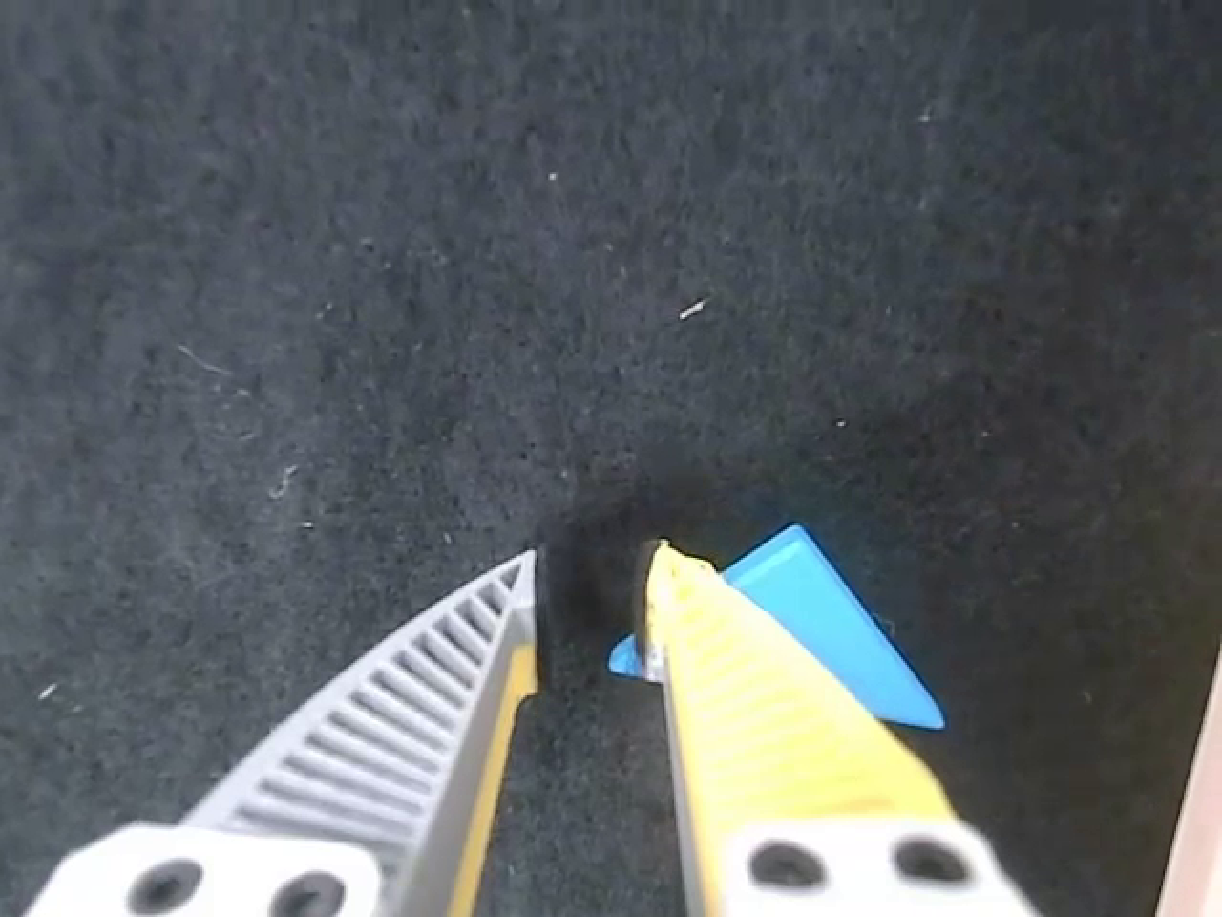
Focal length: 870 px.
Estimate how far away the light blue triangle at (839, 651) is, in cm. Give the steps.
Actual span ≈ 3.2 cm
Edges: (759, 547), (893, 721)
Span in pixels = √((893 − 759)² + (721 − 547)²) = 220 px
Depth = focal length × actual span ÷ span in pixels = 870 × 3.2 ÷ 220 = 12.7 cm
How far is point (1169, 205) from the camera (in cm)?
12.2
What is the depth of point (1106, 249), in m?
0.123
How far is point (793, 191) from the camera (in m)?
0.122
